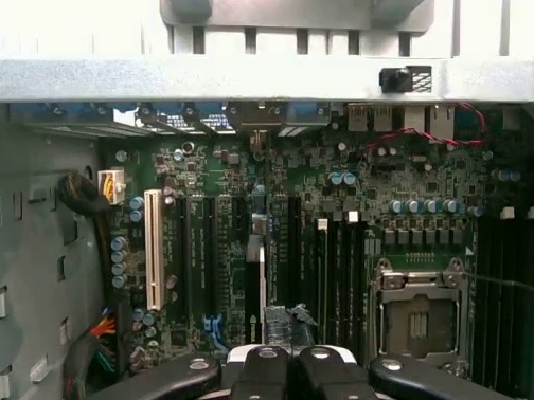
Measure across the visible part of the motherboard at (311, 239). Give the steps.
Physical size ~ 27.2 cm
Endpoints: (111, 239), (477, 240)
Size in the image = sqrt((477 - 111)**2 + (240 - 239)**2) = 366 px
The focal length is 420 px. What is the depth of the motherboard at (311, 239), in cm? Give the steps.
Depth = focal length * physical size / size in the image = 420 * 27.2 / 366 = 31.2 cm
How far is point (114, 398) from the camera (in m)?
0.09
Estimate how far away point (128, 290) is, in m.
0.31
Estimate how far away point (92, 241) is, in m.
0.29
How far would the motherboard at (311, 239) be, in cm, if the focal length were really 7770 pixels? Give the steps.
Depth = focal length * physical size / size in the image = 7770 * 27.2 / 366 = 577.4 cm
